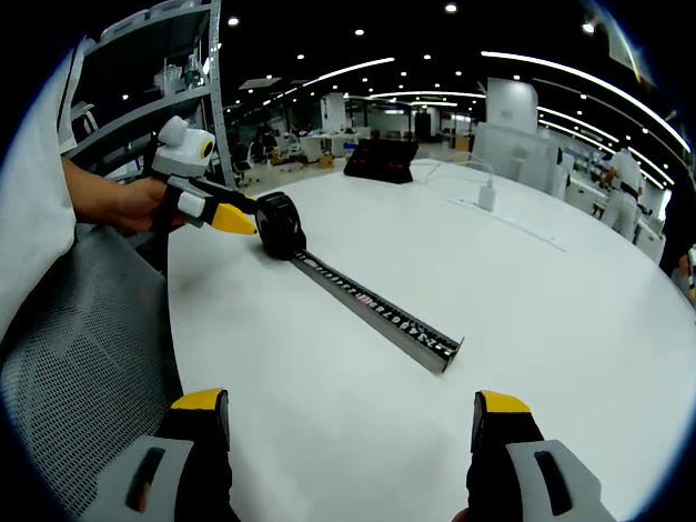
Operator: What is the depth value of the spot at (324, 355)?
Robot: 18.3 cm.
Operator: Taking 1000 cm as the threshold, is the spot at (298, 127) beyond it from the camera? Reply YES or NO.
Robot: NO.
Operator: How much more depth does the spot at (361, 77) have than the spot at (260, 340)?
Robot: 411.6 cm.
Operator: Less than 980 cm between the lens and the spot at (227, 109)? Reply YES or NO.
Robot: YES.
Operator: Where along the depth axis is the spot at (199, 295), counting from the camera?
Robot: 25.4 cm.
Operator: The spot at (244, 367) is how far from the camera?
Robot: 17.2 cm.
Operator: I'd like to know the distance between the spot at (298, 127) and the spot at (244, 367).
Robot: 580.7 cm.
